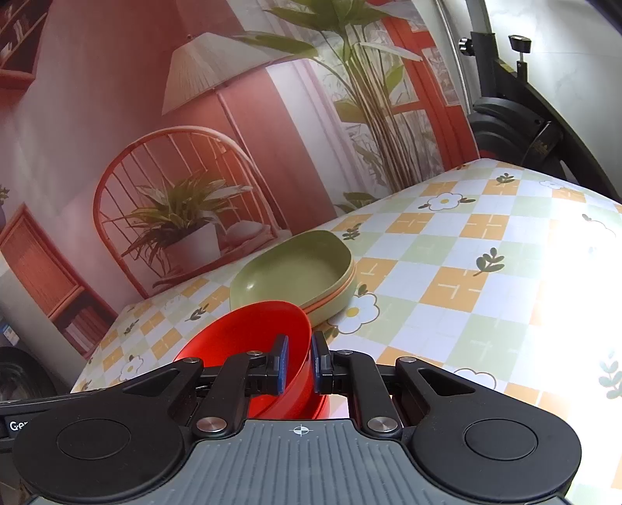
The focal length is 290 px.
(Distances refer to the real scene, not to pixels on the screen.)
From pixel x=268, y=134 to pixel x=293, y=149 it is 6 cm.
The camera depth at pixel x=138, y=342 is 47 cm.
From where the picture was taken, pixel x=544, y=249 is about 22 cm away.
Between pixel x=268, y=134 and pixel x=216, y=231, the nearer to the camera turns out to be pixel x=268, y=134.
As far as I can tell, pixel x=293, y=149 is 58 cm from the camera.
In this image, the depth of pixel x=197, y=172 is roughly 57 cm.
